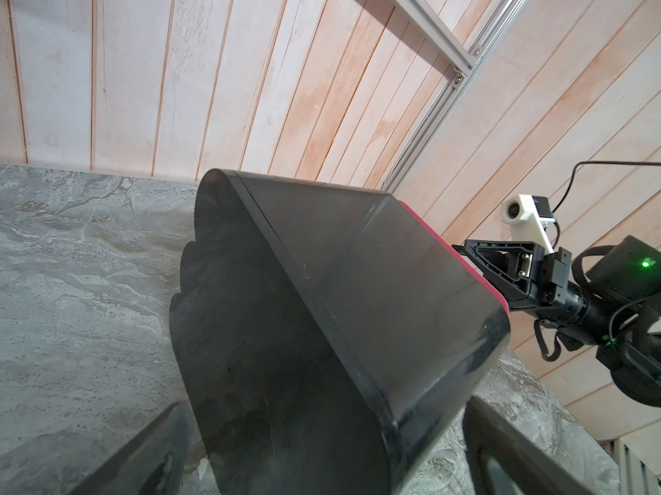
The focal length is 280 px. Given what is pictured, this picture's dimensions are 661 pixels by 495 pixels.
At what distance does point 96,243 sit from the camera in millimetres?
298

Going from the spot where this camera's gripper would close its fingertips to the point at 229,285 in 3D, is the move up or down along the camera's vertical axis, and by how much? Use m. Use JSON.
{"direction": "up", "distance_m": 0.030}

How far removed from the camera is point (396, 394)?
10.9 cm

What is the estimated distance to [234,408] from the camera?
17.5cm

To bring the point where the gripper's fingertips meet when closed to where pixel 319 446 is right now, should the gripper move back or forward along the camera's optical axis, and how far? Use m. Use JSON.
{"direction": "forward", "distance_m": 0.026}

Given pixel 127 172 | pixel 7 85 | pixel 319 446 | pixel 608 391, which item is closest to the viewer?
pixel 319 446

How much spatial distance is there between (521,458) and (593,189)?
70.5cm

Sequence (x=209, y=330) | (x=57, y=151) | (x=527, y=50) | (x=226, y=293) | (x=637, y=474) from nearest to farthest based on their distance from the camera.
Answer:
(x=226, y=293) → (x=209, y=330) → (x=57, y=151) → (x=637, y=474) → (x=527, y=50)

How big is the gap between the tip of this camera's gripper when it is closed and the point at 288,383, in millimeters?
43

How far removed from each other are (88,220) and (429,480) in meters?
0.465

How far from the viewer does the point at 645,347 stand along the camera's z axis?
0.952 ft

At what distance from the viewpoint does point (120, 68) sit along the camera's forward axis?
349 millimetres

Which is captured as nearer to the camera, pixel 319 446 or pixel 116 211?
pixel 319 446

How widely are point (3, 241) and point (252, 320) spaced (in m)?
0.287

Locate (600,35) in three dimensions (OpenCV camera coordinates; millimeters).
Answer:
(510, -376, 543)

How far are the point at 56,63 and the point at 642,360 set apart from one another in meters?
0.702

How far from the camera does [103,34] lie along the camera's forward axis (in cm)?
32.3

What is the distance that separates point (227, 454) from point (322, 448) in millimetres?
110

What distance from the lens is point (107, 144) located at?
15.33 inches

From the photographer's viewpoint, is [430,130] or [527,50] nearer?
[527,50]

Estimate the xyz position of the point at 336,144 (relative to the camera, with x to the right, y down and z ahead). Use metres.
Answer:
(0.011, -0.220, 0.640)

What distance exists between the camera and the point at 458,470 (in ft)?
1.047

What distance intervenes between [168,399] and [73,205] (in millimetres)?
248

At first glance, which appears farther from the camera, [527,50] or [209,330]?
[527,50]

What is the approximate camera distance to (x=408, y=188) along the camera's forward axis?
32.51 inches

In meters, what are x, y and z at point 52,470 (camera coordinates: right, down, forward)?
(-0.182, 0.136, 0.174)

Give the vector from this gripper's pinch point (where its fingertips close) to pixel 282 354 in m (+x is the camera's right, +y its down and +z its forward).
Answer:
(-0.022, -0.004, 0.040)
